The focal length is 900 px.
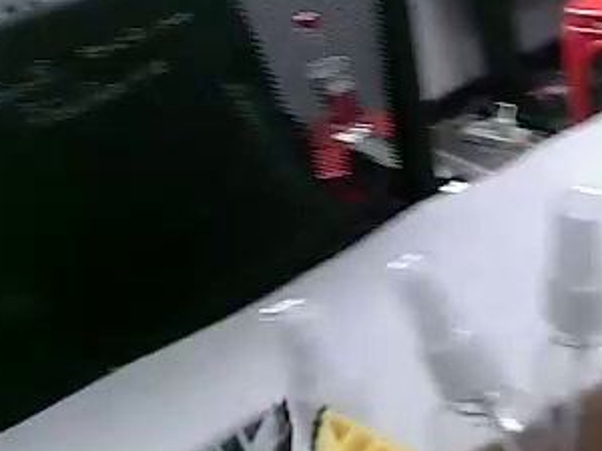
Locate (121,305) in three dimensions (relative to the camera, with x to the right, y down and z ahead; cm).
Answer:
(-13.7, 6.1, 70.0)

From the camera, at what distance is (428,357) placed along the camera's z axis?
262mm

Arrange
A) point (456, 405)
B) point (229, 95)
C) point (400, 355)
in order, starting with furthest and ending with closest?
point (229, 95), point (400, 355), point (456, 405)

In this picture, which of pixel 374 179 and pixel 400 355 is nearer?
pixel 400 355

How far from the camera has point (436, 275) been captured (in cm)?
52.9

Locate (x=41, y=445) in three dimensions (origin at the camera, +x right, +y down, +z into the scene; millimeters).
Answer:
(-143, 122, 507)

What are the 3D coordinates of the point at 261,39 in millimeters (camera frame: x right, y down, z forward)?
(-27, -130, 633)

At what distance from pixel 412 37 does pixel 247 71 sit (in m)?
0.13

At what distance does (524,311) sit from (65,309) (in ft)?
1.18

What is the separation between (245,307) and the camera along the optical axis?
61.6 centimetres

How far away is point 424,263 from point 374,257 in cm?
3.8

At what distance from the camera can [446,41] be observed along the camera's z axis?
2344 millimetres

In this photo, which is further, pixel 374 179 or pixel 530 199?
pixel 374 179

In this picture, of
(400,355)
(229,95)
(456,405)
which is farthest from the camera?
(229,95)

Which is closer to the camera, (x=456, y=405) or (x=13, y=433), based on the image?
(x=456, y=405)

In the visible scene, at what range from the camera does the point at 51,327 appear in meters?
0.69

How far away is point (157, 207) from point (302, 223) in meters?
0.12

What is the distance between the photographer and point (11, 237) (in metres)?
0.63

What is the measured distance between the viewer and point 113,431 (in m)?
0.50

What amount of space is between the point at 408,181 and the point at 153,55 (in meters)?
0.24

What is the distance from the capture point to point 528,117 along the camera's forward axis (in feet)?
7.30

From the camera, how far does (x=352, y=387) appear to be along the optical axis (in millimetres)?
462

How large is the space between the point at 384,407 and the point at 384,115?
32.2 centimetres
